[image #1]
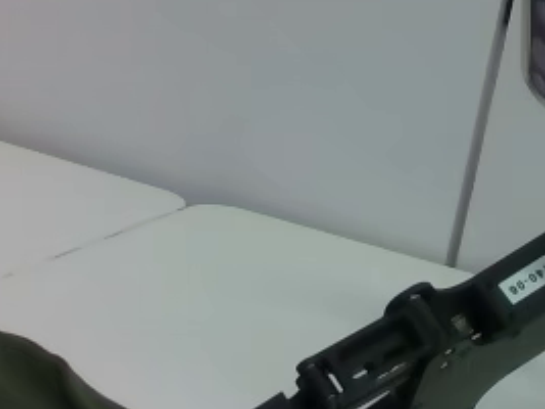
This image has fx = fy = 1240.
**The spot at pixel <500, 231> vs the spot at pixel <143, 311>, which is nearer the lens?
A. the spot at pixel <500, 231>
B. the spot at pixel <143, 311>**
B

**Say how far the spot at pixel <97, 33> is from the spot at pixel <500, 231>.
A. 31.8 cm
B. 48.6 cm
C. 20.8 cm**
A

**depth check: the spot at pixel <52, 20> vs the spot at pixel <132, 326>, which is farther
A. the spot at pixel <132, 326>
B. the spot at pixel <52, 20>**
B

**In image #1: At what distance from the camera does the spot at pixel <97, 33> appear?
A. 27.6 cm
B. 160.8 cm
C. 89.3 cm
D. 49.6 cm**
C

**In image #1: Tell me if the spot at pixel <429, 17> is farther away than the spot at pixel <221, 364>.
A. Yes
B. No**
A

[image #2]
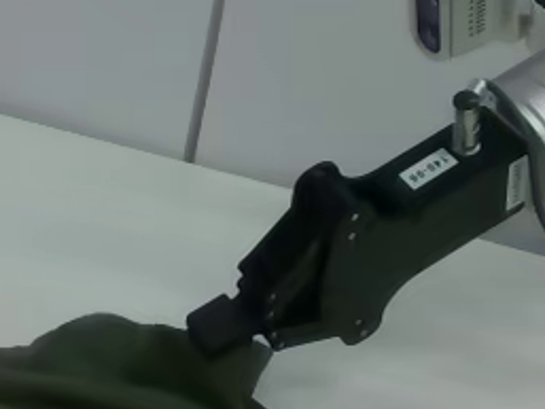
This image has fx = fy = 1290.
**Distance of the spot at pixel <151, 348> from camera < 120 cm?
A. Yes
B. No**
A

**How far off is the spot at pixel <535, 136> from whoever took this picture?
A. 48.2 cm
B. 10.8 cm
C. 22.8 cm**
A

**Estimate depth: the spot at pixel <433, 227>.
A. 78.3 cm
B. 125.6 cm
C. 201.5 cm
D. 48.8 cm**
D

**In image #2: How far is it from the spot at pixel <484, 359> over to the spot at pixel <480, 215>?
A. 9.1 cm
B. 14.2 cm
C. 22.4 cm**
B

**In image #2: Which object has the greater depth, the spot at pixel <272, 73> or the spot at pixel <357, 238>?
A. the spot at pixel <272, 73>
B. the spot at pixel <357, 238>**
A

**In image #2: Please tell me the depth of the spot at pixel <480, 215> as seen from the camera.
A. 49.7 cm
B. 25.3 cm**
A

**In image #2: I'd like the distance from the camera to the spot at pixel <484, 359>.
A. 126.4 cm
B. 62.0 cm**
B

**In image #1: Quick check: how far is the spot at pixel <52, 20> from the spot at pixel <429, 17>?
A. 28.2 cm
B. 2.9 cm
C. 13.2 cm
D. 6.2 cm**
A

